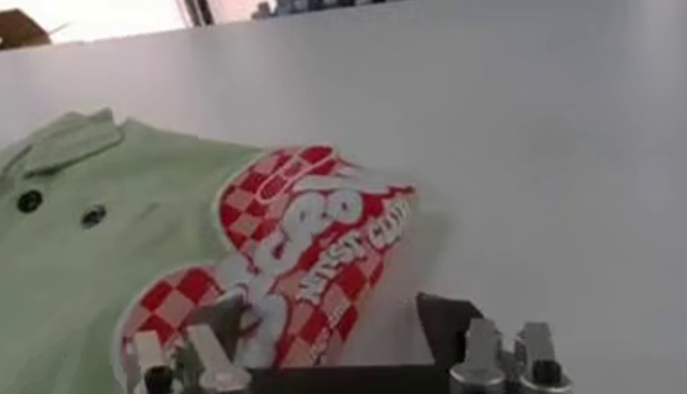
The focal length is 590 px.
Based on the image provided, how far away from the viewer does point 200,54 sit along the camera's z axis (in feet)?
1.91

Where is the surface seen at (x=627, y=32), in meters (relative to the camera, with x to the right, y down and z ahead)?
(0.184, -0.107, 0.390)

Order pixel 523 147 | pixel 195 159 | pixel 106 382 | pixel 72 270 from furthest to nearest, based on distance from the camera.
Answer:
pixel 195 159
pixel 523 147
pixel 72 270
pixel 106 382

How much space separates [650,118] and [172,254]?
9.81 inches

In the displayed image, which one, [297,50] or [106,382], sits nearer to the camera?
[106,382]

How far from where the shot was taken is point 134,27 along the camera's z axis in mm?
2499

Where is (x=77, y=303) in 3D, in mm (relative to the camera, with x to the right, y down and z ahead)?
(-118, 48, 258)

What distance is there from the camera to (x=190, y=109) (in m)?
0.47

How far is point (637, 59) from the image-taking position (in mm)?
359

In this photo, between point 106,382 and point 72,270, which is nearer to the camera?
point 106,382

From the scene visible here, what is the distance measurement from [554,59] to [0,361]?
35.2cm

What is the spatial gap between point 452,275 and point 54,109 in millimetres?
467

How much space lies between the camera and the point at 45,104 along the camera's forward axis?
1.919ft

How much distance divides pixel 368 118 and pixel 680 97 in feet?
0.58

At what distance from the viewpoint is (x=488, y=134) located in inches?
13.17

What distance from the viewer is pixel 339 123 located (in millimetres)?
390

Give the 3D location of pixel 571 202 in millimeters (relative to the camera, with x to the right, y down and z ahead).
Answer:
(103, 2, 271)

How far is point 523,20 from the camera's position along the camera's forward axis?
0.45 m

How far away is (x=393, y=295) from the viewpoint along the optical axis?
0.25 m

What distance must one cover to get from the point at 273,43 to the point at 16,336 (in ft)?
1.21

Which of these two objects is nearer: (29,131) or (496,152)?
(496,152)

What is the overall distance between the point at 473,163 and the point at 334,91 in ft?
0.49

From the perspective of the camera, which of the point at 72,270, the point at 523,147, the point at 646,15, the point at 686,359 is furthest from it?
the point at 646,15
